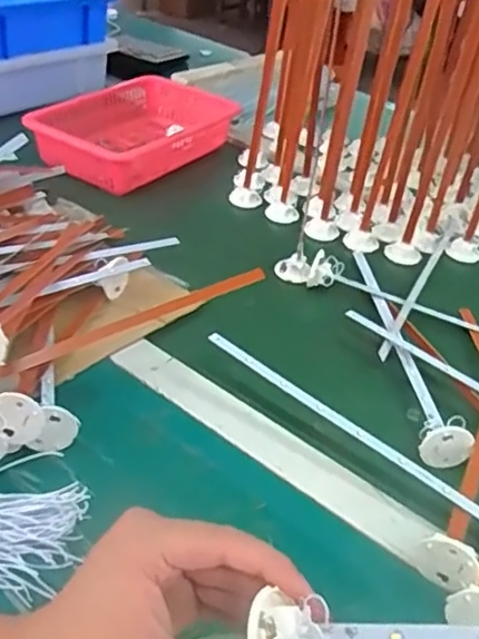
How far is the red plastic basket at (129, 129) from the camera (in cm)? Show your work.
Opposite edges: (46, 164), (234, 101)
True size ~ 26.5 cm
Size in the image = sqrt((234 - 46)**2 + (164 - 101)**2) = 198 px
Focal length ~ 680 px
Distance from the camera = focal length * true size / size in the image = 680 * 26.5 / 198 = 91.0 cm
